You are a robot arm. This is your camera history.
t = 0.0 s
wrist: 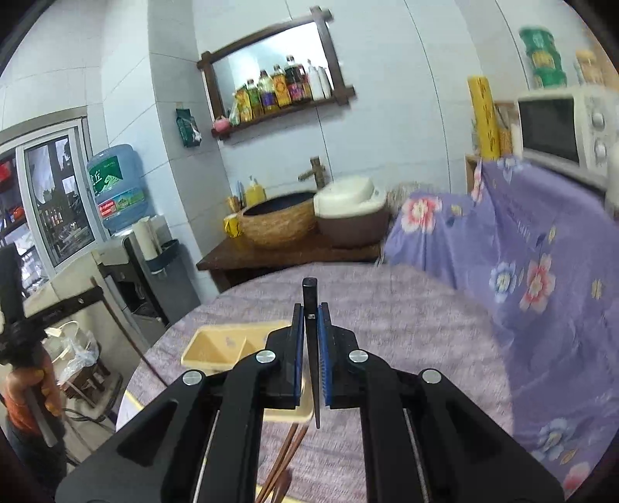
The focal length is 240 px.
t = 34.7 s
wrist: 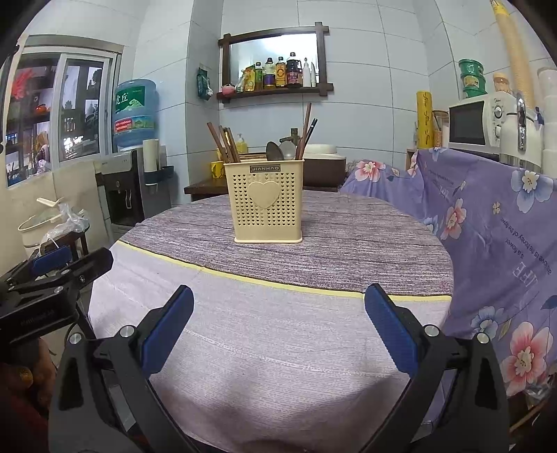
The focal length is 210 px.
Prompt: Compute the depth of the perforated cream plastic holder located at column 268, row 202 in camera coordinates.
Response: Depth: 37.9cm.

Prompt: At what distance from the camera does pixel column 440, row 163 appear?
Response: It's roughly 73.7cm from the lens.

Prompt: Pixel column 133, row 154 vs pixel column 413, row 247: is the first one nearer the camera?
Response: No

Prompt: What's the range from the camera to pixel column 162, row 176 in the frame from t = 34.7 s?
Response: Pixel column 162, row 176 in the frame from t = 34.7 s sits about 97.8cm away.

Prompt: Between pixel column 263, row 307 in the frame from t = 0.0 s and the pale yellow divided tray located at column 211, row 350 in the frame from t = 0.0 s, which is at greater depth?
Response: The more distant is pixel column 263, row 307 in the frame from t = 0.0 s.

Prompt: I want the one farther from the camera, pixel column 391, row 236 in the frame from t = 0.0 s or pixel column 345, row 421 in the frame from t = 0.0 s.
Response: Pixel column 391, row 236 in the frame from t = 0.0 s, I'd say.

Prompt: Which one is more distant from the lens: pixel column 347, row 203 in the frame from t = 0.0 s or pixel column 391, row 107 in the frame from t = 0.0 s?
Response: Pixel column 391, row 107 in the frame from t = 0.0 s lies farther out.

